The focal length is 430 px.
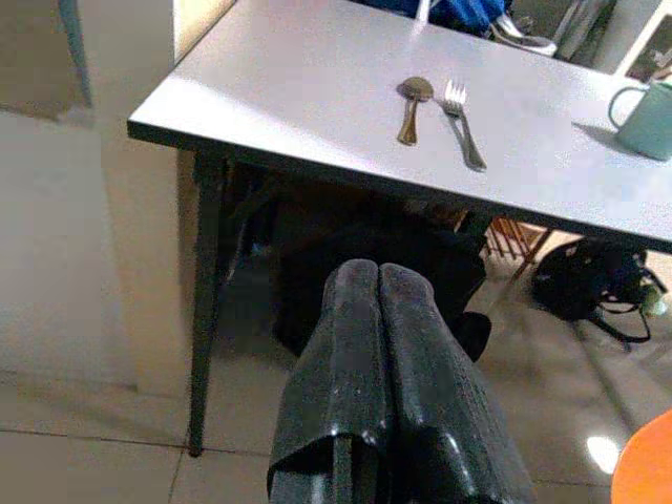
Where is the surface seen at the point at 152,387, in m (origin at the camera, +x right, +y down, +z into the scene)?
(-0.393, 0.286, 0.887)

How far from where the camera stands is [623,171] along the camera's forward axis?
0.522 m

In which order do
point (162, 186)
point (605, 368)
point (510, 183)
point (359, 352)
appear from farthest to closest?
1. point (605, 368)
2. point (162, 186)
3. point (510, 183)
4. point (359, 352)

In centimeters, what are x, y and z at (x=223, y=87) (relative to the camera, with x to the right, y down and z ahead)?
(-11.6, -16.1, 41.9)

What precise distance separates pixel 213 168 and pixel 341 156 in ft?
0.420

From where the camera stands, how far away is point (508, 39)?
1022 mm

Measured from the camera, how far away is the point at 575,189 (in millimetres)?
447

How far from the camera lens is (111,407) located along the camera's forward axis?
0.850 meters

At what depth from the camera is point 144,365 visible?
833 mm

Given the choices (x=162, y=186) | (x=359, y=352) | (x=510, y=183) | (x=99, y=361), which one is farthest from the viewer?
(x=99, y=361)

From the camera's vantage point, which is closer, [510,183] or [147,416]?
[510,183]

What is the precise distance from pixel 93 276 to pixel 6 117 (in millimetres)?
270

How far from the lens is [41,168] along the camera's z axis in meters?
0.540

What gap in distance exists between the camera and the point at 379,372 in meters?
0.064

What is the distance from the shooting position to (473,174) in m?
0.412

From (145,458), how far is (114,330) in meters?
0.254

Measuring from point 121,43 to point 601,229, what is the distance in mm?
510

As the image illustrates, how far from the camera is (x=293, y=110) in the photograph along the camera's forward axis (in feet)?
1.382

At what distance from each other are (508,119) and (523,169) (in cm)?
13.9

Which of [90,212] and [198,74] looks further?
[90,212]

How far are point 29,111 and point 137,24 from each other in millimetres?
178

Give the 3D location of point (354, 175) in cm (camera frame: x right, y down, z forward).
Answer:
(1.1, -6.4, 36.5)

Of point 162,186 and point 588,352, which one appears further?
point 588,352
